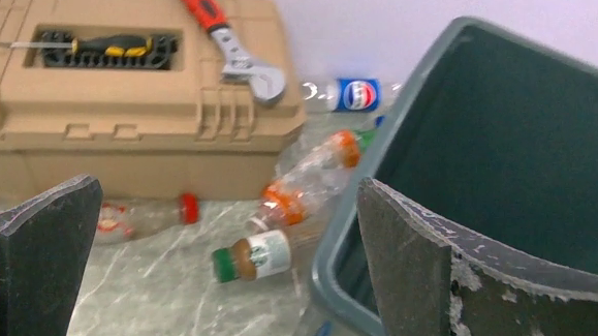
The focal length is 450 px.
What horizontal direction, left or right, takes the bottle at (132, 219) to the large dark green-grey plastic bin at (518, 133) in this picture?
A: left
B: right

B

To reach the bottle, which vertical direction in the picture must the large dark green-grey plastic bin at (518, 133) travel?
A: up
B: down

B

